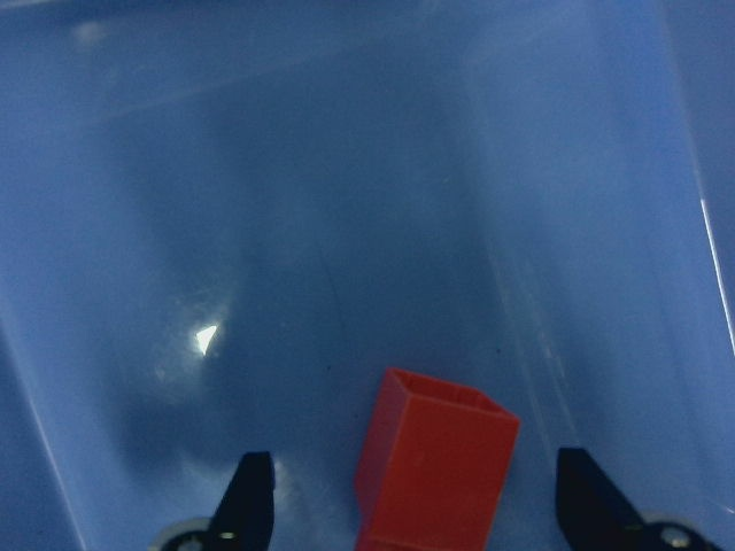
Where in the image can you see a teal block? I can't answer that: there isn't a teal block in the photo.
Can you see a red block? yes
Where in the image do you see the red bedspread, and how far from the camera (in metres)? I can't find the red bedspread in this picture.
